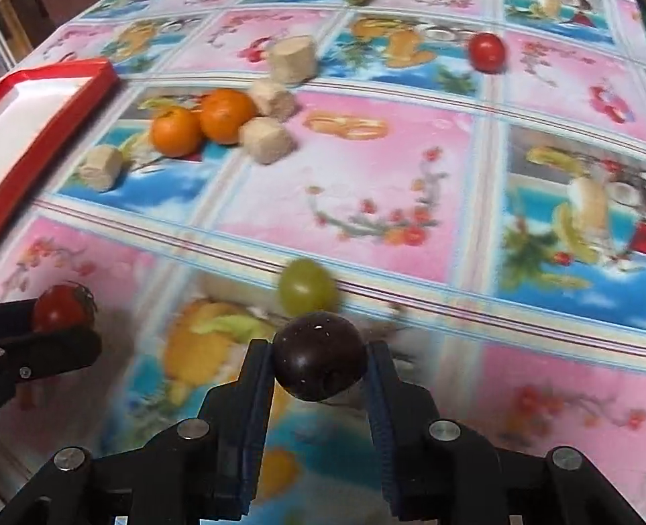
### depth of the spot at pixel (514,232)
18.9 cm

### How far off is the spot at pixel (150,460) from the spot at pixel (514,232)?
18.4 cm

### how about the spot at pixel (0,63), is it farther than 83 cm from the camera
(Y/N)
Y

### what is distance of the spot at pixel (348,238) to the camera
19.8 cm

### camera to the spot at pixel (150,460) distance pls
6.7 cm

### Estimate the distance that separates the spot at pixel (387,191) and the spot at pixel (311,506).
15.4 cm

